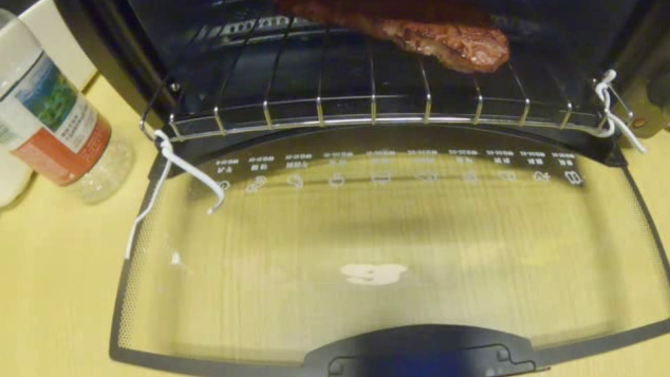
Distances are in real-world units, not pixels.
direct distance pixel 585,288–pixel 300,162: 7 inches
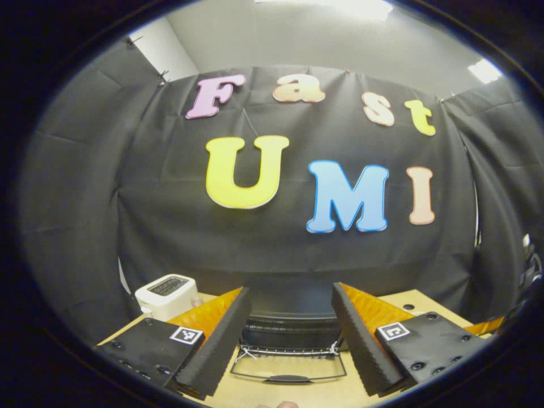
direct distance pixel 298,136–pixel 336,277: 27 inches
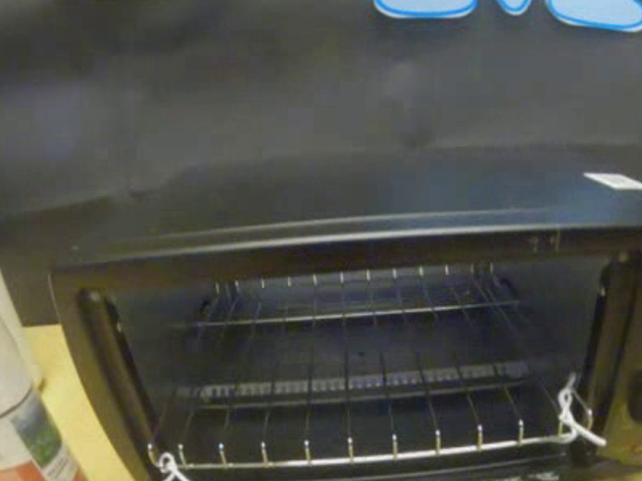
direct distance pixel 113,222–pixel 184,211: 2 inches
